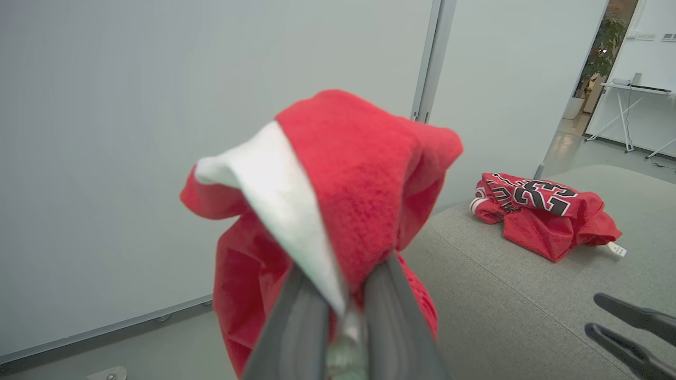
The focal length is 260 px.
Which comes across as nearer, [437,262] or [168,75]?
[168,75]

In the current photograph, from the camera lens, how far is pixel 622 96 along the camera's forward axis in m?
2.798

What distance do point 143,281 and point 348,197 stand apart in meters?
0.634

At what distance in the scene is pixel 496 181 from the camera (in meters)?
0.494

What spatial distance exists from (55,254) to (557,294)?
0.800 meters

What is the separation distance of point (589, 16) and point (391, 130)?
147.0 centimetres

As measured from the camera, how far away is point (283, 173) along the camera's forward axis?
0.069 metres

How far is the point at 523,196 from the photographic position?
1.428ft

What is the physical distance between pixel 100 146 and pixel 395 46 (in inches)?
23.81

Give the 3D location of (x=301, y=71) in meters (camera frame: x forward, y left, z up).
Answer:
(0.508, 0.071, 0.216)

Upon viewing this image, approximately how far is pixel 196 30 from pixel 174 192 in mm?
283

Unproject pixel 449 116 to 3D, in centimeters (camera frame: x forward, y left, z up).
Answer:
(79.1, -34.2, 19.8)

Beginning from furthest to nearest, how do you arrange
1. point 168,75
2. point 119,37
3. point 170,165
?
point 170,165 → point 168,75 → point 119,37

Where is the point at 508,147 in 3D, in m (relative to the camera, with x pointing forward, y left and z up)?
(1.055, -0.704, 0.138)

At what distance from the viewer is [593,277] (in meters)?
0.370

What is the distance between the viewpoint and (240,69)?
1.473 feet

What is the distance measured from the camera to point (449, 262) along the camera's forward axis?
1.494 ft

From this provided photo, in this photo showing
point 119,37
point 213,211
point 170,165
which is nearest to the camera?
point 213,211

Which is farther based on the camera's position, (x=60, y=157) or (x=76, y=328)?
(x=76, y=328)

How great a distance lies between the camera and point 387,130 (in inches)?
3.03

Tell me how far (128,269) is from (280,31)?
1.762ft

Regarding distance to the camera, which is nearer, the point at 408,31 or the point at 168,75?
the point at 168,75

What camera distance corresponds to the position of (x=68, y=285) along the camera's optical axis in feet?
1.446
